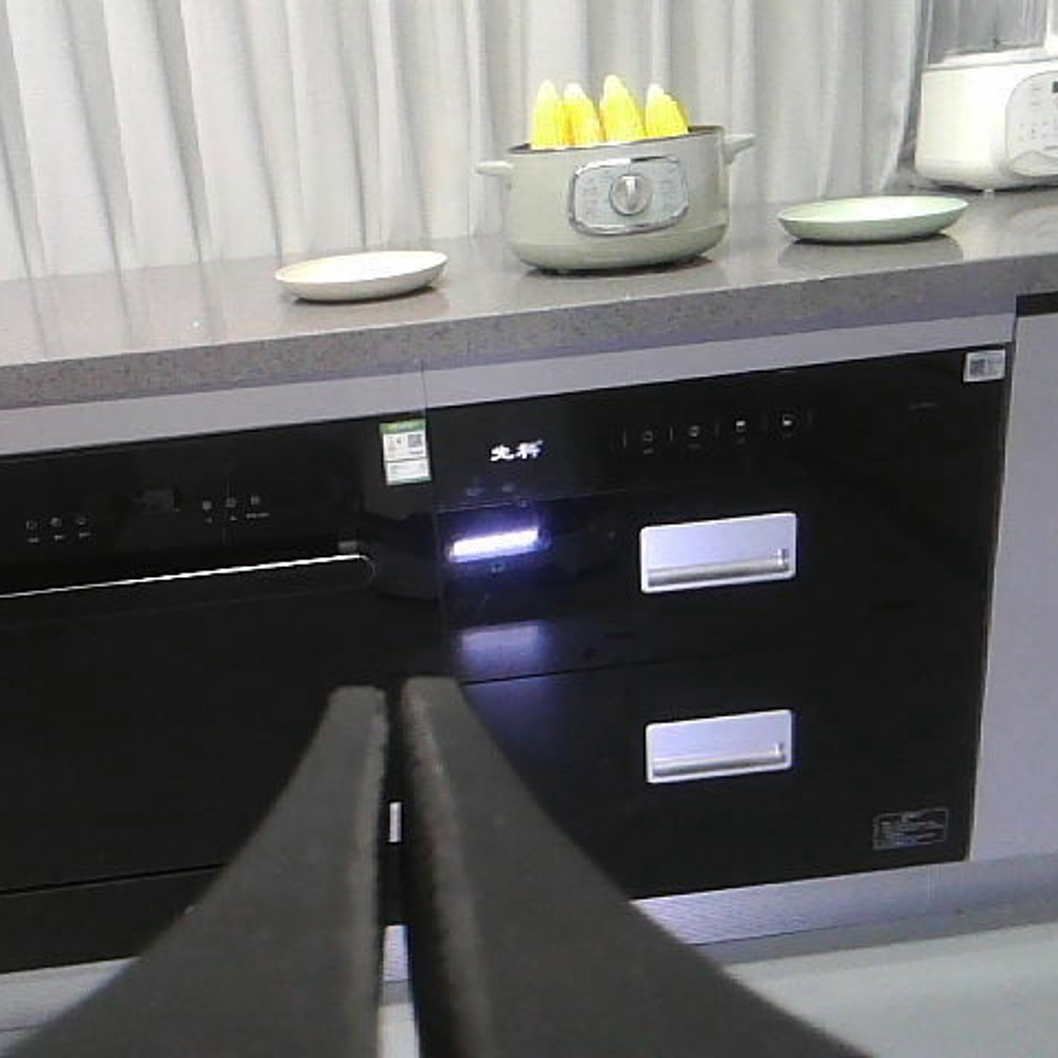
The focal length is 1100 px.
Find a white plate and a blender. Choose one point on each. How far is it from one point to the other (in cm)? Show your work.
White plate: at (397, 274), depth ≈ 115.1 cm
Blender: at (1015, 93), depth ≈ 141.0 cm
Difference in the image plane ≈ 83.4 cm
Depth difference = 141.0 − 115.1 = 25.9 cm
Distance = √(difference in the image plane² + depth difference²) = √(83.4² + 25.9²) = 87.3 cm
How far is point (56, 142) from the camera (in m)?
1.58
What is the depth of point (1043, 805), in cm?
128.8
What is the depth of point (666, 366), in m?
1.08
